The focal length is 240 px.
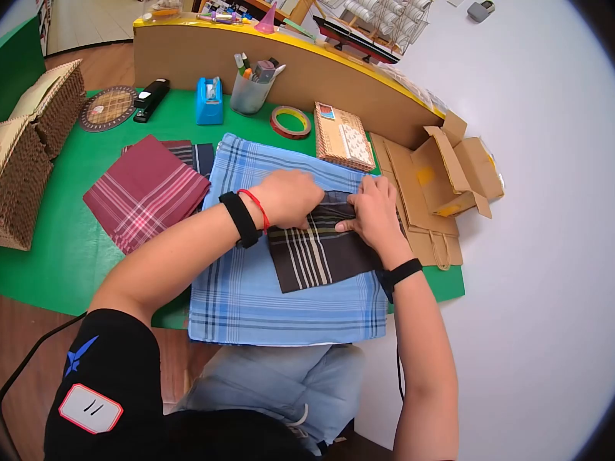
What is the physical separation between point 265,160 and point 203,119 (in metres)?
0.15

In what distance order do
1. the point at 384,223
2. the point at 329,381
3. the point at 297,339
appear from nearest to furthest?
the point at 297,339 → the point at 384,223 → the point at 329,381

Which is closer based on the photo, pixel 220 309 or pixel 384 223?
pixel 220 309

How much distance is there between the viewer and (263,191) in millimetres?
279

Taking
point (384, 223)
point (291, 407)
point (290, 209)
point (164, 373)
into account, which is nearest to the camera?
point (290, 209)

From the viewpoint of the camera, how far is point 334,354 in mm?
621

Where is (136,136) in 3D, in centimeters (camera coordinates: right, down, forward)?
(-32.8, -18.5, 34.3)

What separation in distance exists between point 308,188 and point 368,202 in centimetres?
12.1

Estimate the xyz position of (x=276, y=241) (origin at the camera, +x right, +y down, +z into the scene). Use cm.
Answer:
(-5.0, 1.8, 38.2)

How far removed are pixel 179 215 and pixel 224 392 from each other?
1.199 ft

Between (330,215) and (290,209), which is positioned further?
(330,215)

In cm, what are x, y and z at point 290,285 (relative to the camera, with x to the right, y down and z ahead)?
(-2.6, 8.6, 36.4)

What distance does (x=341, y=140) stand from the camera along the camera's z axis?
50.3 cm

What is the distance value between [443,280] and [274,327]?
1.661 feet

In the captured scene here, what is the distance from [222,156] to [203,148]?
5.4cm

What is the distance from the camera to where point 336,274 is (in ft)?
1.34

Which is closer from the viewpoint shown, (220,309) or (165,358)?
(220,309)

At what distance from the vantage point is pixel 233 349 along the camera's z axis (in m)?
0.48

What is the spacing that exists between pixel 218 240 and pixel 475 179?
0.70 metres

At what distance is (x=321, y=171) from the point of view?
47.5 centimetres

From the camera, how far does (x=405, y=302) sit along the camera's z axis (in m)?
0.31

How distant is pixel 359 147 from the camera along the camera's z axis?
51.2cm

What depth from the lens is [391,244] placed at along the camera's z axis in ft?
1.19
